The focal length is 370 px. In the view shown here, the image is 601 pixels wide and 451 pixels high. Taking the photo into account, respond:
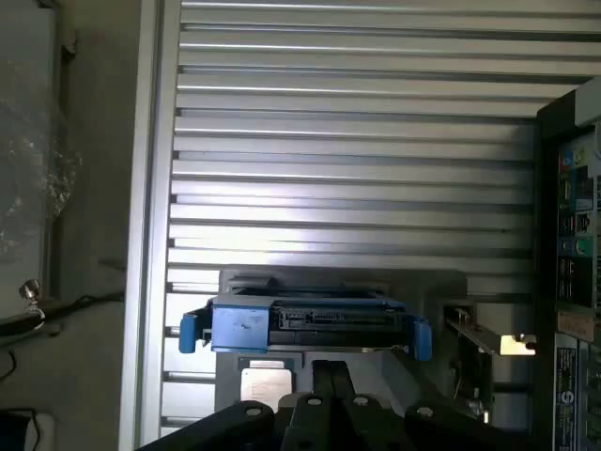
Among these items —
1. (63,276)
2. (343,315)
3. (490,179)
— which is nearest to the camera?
(343,315)

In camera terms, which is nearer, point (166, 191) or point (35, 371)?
point (166, 191)

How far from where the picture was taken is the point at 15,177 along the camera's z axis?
1.066 metres

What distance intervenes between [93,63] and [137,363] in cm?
125.0

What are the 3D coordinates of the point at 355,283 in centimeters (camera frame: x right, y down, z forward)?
(4.8, 4.6, 32.1)

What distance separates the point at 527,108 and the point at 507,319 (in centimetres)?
18.9

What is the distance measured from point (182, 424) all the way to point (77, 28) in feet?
4.582

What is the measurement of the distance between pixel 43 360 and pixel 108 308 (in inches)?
10.65

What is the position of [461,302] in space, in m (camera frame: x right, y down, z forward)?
(0.122, 0.054, 0.278)

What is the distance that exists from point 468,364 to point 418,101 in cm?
22.3

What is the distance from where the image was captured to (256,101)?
33.4 centimetres

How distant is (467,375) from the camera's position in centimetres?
26.6

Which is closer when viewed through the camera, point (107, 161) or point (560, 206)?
point (560, 206)

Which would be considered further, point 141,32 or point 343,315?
point 141,32

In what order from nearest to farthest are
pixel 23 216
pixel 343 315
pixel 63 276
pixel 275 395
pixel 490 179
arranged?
pixel 343 315 < pixel 275 395 < pixel 490 179 < pixel 23 216 < pixel 63 276

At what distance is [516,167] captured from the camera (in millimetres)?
326

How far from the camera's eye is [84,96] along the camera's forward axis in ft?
3.986

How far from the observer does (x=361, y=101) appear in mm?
332

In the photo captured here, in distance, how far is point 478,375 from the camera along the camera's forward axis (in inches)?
9.91

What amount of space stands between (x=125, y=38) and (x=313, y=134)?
121.3 centimetres

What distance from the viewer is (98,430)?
1.176 meters

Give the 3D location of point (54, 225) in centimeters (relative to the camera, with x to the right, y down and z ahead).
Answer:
(-79.2, -1.3, 118.6)

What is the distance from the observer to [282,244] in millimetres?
327
